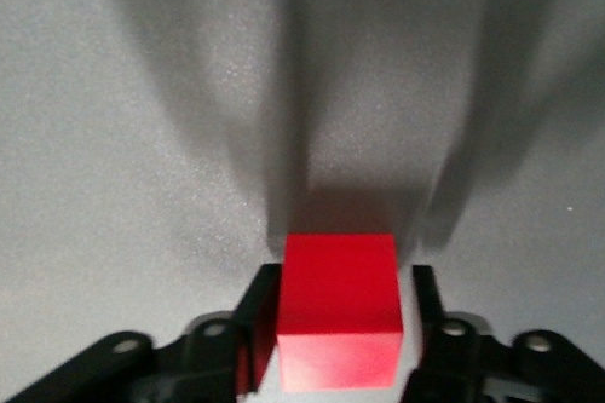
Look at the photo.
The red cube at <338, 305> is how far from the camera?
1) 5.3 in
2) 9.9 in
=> 1) 5.3 in
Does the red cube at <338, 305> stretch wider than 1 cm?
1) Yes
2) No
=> 1) Yes
